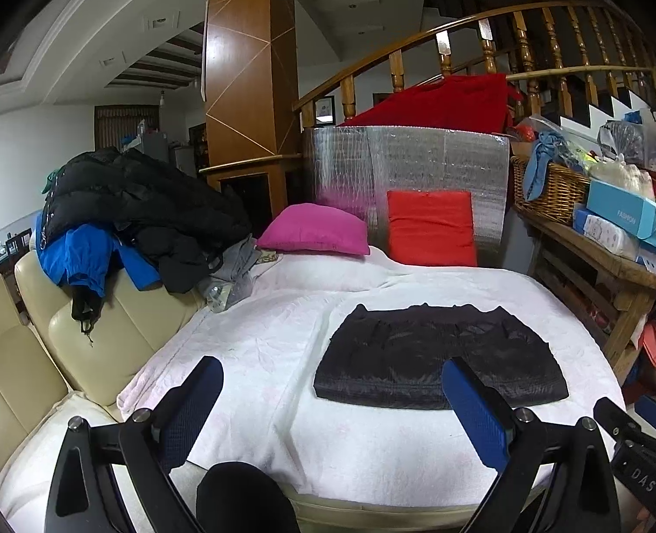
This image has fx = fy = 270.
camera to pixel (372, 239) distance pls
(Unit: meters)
The scene depth at pixel (372, 239) is 1.281 metres.
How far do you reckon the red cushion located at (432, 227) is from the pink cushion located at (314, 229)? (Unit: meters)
The segment joining the red cushion located at (432, 227) and the pink cushion located at (314, 229) has a length of 0.514 metres.
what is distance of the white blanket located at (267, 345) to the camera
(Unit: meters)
The estimated depth of the white blanket located at (267, 345) from the camera is 0.603 metres.
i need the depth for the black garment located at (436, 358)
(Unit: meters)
The camera sees the black garment located at (436, 358) at a depth of 0.424 metres.
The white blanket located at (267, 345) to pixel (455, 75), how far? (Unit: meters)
Going straight from the white blanket located at (267, 345) to pixel (455, 75) covers 1.378 metres.
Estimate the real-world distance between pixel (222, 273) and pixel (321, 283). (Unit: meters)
Pixel (321, 283) lies at a distance from pixel (222, 273) of about 0.323 metres.
